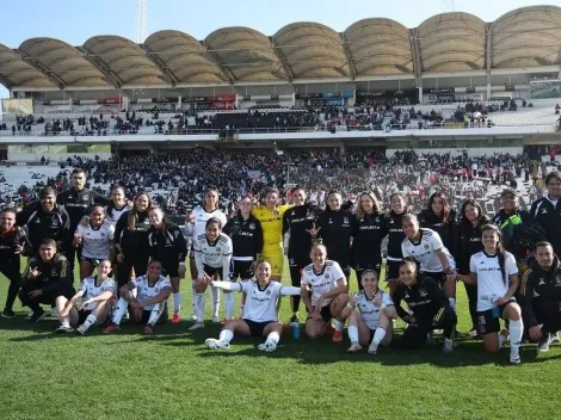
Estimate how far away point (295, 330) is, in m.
6.42
